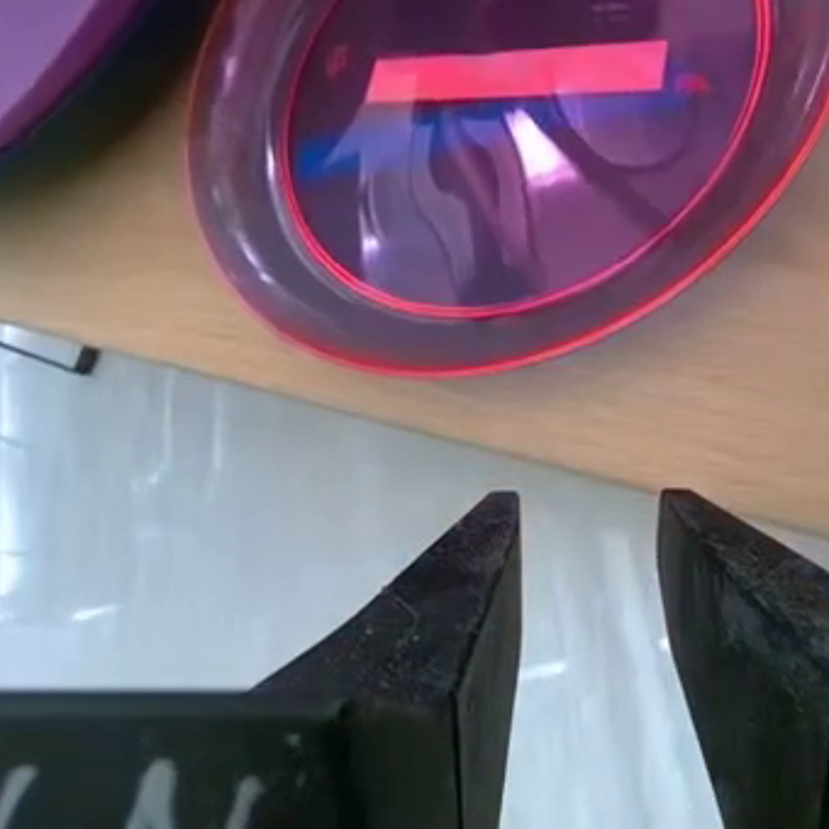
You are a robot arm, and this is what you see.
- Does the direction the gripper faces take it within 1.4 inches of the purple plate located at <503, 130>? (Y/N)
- N.
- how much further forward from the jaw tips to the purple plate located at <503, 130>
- 9 centimeters.
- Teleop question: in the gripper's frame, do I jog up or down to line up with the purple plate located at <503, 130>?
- Up.
